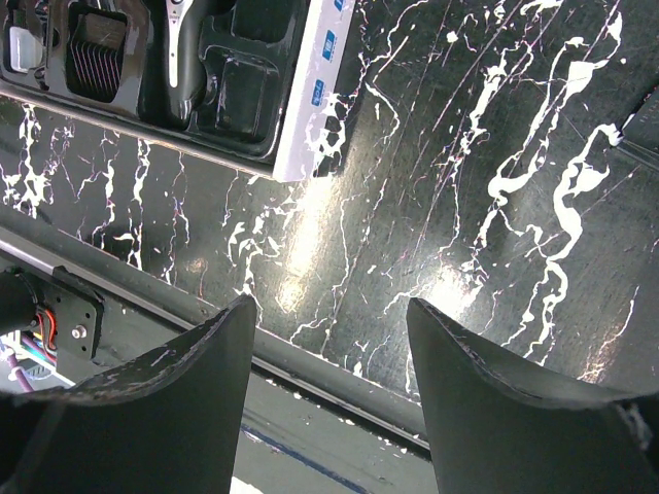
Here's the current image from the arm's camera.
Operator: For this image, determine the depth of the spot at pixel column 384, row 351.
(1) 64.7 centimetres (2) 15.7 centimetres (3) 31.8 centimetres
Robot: 3
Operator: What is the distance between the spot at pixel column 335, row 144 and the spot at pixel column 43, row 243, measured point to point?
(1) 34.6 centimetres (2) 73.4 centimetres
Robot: 1
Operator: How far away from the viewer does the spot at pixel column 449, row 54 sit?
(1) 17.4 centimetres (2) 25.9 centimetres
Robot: 2
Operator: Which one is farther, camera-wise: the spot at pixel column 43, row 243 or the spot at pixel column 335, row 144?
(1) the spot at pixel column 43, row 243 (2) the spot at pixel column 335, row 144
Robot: 1
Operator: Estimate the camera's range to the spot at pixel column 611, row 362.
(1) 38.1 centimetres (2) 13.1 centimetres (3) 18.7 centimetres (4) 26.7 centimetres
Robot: 4
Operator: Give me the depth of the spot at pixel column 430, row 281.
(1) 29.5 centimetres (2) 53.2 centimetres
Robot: 1
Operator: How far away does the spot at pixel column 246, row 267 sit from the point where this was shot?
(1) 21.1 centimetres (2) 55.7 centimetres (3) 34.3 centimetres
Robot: 3
